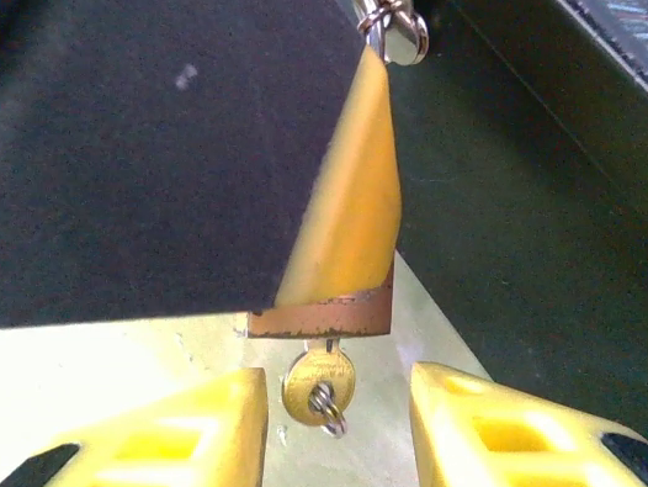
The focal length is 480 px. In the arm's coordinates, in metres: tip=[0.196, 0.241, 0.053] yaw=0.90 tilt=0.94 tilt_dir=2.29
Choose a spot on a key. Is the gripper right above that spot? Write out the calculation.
Key: pixel (319, 384)
Going straight down, the gripper lands at: (339, 388)
Offset right in the image: about -0.005 m
Offset up in the image: about 0.001 m
Image right, in the arm's axes = (cos(yaw), sin(yaw)) = (cos(0.90), sin(0.90)) = (0.622, 0.783)
Image up, in the arm's axes = (-sin(yaw), cos(yaw)) = (-0.783, 0.622)
Move = offset right * image right + offset up * image up = -0.005 * (0.622, 0.783) + 0.001 * (-0.783, 0.622) = (-0.004, -0.003) m
Target = tip + move = (0.196, 0.241) + (-0.004, -0.003) = (0.192, 0.238) m
Length of the move = sqrt((-0.004)^2 + (-0.003)^2) = 0.005 m
Lined up (within 0.02 m)? 0.005 < 0.02, so yes
